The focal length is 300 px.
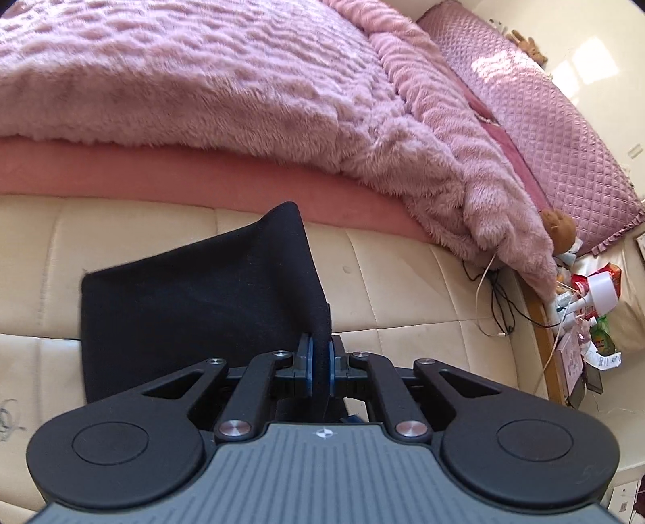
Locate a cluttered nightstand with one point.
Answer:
(584, 315)

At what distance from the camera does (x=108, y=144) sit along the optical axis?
0.908 ft

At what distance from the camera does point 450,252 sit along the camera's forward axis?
585 millimetres

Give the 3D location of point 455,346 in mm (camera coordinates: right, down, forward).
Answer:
(225, 131, 468)

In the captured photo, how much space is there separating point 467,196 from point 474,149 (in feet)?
0.365

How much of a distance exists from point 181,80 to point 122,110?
0.078 meters

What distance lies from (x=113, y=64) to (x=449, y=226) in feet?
2.055

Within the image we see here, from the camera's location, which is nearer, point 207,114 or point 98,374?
point 98,374

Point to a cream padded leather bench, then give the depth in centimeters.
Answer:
(402, 282), 46.6 centimeters

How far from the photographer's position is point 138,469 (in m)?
0.041

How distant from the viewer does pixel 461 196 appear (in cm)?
52.0

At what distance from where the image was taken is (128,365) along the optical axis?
0.667 feet

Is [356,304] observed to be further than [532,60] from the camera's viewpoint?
No

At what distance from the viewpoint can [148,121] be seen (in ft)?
0.911

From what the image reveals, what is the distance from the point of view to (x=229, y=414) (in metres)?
0.064

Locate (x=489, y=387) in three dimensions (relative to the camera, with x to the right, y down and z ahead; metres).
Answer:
(0.049, 0.035, 0.075)

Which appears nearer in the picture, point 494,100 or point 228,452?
point 228,452

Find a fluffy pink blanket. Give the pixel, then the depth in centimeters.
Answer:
[242,81], 32.5 centimeters

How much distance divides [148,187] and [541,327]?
0.792 meters

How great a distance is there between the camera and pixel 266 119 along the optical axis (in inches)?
13.71
